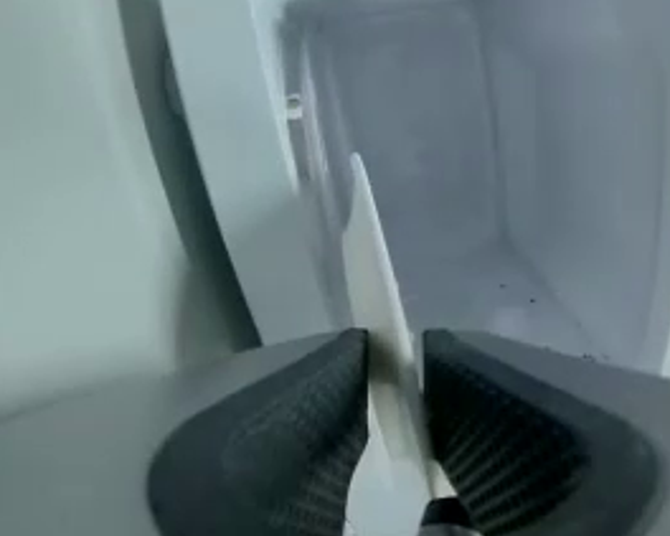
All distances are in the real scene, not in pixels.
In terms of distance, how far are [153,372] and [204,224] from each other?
0.060m

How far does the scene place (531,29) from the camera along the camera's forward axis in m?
0.231

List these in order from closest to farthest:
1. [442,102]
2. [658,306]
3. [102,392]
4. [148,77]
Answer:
[102,392]
[148,77]
[658,306]
[442,102]

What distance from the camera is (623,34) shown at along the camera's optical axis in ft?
0.454

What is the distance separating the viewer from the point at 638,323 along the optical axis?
0.209 metres

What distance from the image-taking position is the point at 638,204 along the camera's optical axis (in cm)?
18.0

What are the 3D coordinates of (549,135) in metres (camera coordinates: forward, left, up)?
(0.272, -0.178, 0.101)

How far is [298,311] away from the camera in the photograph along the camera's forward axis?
0.163m

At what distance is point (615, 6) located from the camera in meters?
0.133

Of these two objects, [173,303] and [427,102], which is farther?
[427,102]

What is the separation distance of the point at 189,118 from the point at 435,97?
0.301 m

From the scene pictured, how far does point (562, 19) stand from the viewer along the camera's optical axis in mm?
186

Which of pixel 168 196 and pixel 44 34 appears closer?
pixel 44 34

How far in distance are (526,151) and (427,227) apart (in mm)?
138

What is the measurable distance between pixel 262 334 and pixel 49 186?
10.4 centimetres

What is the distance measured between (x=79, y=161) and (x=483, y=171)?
1.238 feet

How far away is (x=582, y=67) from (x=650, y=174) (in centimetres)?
8.6

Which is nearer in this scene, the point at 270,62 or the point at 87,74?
the point at 87,74

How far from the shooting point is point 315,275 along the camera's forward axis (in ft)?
0.509

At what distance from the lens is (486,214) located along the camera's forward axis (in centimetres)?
40.6

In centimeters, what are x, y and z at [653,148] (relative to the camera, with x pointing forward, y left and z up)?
(15.2, -16.5, 5.1)

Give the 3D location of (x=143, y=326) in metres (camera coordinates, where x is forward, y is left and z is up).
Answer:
(0.117, 0.058, -0.020)

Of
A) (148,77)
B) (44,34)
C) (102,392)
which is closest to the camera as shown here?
(44,34)
